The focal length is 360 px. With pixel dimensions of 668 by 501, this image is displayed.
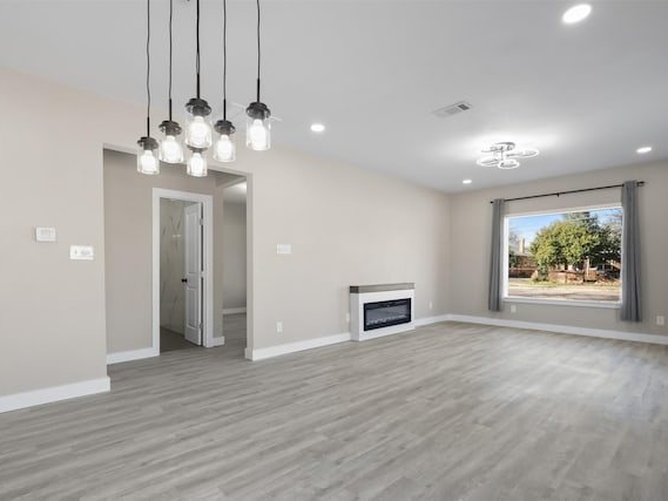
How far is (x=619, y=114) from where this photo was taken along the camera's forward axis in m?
3.74

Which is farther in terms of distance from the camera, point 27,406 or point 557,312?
point 557,312

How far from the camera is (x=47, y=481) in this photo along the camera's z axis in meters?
2.05

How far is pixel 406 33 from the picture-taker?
2.50 m

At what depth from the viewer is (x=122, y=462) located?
2223 millimetres

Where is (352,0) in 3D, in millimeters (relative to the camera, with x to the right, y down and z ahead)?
(116, -1525, 2201)

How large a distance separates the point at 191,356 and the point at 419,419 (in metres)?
3.27

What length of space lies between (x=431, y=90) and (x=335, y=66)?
97 cm

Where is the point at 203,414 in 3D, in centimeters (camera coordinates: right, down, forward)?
(-105, 132, 292)

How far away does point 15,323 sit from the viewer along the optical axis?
3.05 m

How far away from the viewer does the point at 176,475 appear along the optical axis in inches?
81.8

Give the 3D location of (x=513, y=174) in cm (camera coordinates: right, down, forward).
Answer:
(317, -135, 631)

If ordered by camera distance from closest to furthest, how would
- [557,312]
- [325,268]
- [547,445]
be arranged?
1. [547,445]
2. [325,268]
3. [557,312]

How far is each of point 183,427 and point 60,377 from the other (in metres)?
1.45

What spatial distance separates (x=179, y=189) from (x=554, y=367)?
214 inches

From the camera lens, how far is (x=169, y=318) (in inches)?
265

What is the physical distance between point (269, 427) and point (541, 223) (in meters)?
6.41

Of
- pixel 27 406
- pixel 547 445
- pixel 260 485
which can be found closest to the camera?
pixel 260 485

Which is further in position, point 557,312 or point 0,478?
point 557,312

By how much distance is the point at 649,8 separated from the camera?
2.20 meters

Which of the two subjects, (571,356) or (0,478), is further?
(571,356)

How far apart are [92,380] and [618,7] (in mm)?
4993

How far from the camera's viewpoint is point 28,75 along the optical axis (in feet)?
10.3
